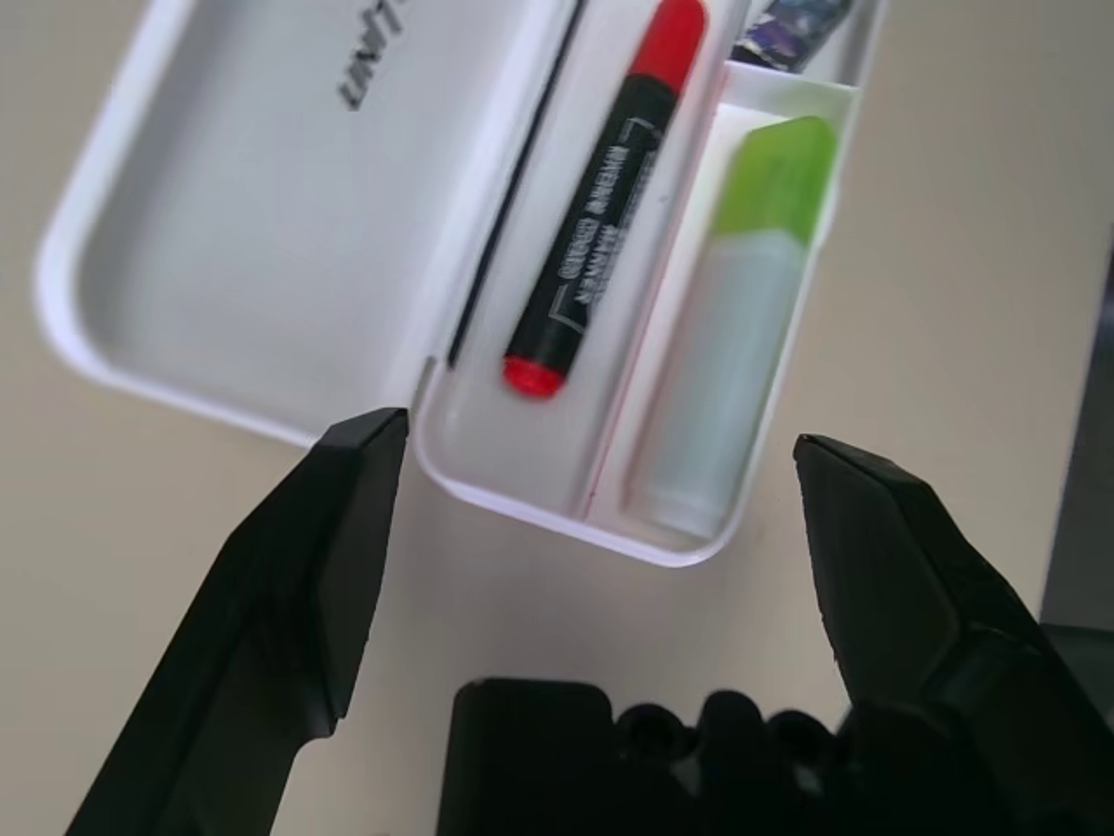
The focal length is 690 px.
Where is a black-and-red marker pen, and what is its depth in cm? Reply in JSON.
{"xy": [582, 260], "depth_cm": 18.1}
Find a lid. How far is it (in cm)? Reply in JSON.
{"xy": [265, 242], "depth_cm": 14.1}
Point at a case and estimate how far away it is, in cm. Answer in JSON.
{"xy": [303, 178], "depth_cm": 14.5}
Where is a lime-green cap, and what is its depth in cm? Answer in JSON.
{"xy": [778, 169], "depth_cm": 17.9}
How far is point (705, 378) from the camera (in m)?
0.180
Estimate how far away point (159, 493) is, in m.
0.196
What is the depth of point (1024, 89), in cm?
18.9
